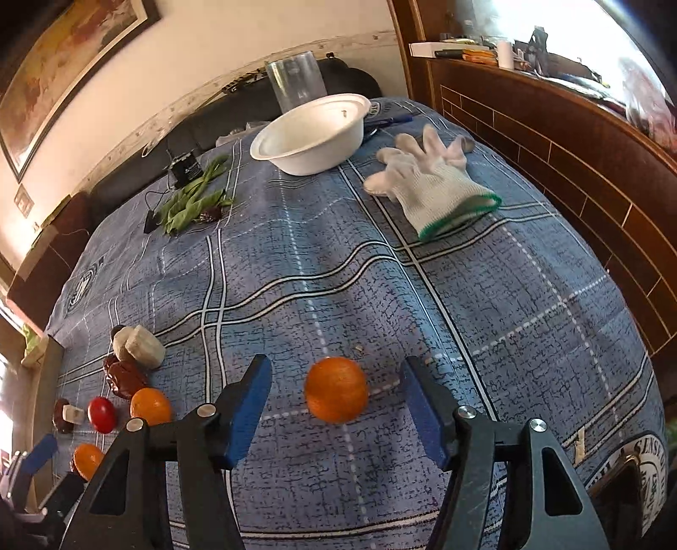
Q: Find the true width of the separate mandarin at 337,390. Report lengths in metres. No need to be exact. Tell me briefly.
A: The separate mandarin at 337,390 is approximately 0.03 m in width.
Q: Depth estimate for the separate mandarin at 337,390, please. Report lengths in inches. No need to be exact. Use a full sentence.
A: The camera is separated from the separate mandarin at 337,390 by 4 in.
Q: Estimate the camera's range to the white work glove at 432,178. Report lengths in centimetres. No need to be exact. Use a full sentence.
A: The white work glove at 432,178 lies at roughly 18 cm from the camera.
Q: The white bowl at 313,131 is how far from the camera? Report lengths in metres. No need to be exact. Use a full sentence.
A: The white bowl at 313,131 lies at roughly 0.30 m from the camera.
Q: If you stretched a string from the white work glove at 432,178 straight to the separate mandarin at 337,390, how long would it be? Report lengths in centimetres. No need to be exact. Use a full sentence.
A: The white work glove at 432,178 and the separate mandarin at 337,390 sit about 17 cm from each other.
